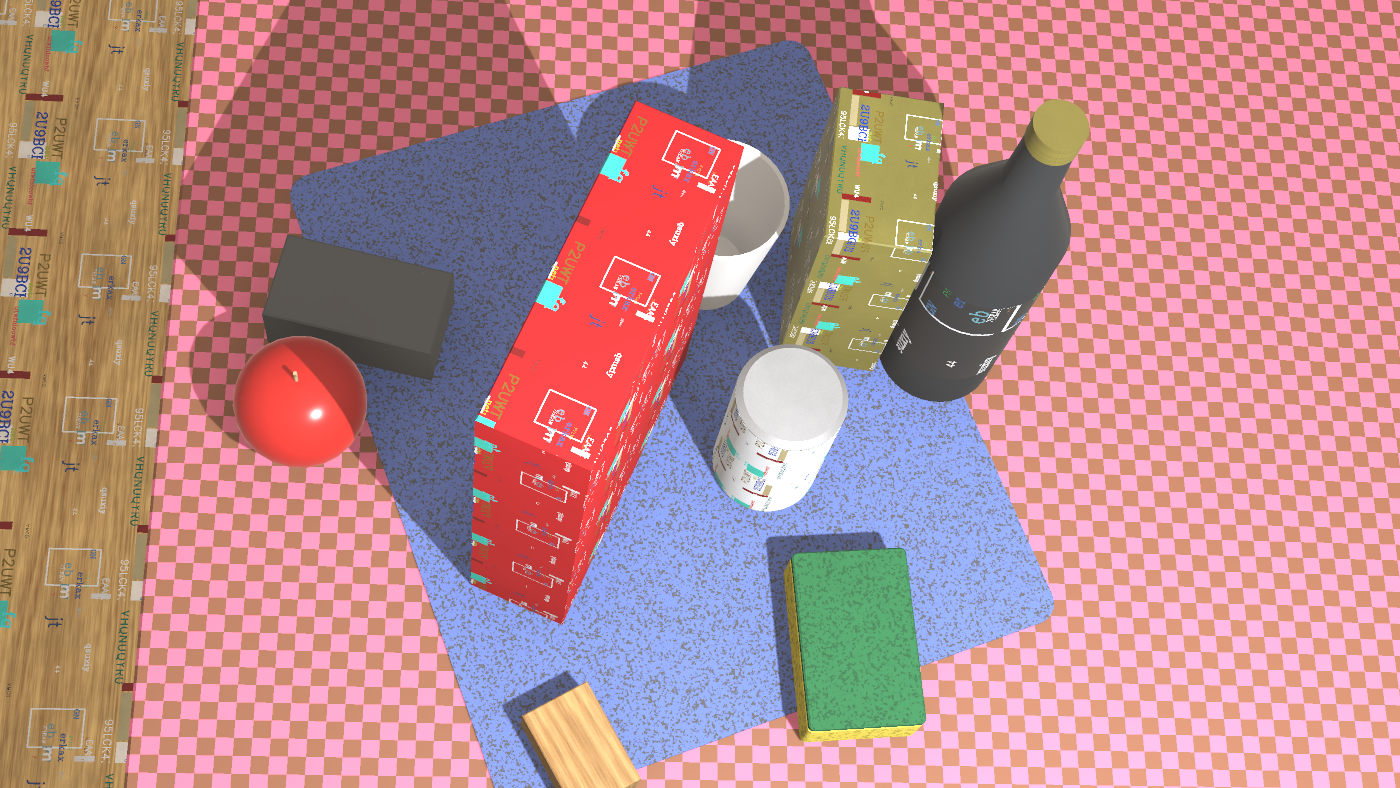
Depth of the point at column 557, row 225 minus depth of the box at pixel column 862, row 226? Give it in m.
0.18

The block at pixel column 361, row 305 or the point at column 101, row 644: which one is farther away from the camera?
point at column 101, row 644

how far apart the block at pixel column 361, row 305 and the point at column 947, row 684
Give it in m.
0.43

